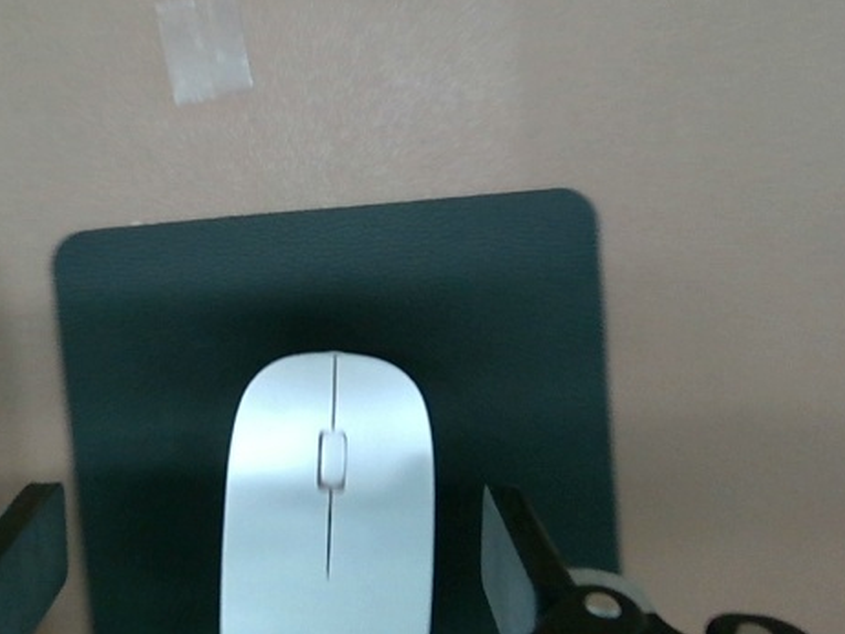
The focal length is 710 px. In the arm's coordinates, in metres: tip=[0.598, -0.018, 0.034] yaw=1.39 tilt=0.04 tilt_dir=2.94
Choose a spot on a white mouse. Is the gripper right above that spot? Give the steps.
White mouse: at (331, 510)
Going straight down, the gripper lands at: (283, 454)
Offset right in the picture ≈ 0.013 m
Offset up in the picture ≈ -0.013 m
Picture right, in the arm's axes = (cos(yaw), sin(yaw)) = (cos(1.39), sin(1.39)) = (0.180, 0.984)
Picture up, in the arm's axes = (-sin(yaw), cos(yaw)) = (-0.984, 0.180)
Move = offset right × picture right + offset up × picture up = 0.013 × (0.180, 0.984) + (-0.013) × (-0.984, 0.180) = (0.015, 0.010) m
Target = tip + move = (0.598, -0.018) + (0.015, 0.010) = (0.613, -0.008) m
Distance to move = √(0.015² + 0.010²) = 0.018 m
Lined up (within 0.02 m)? 0.018 < 0.02, so yes
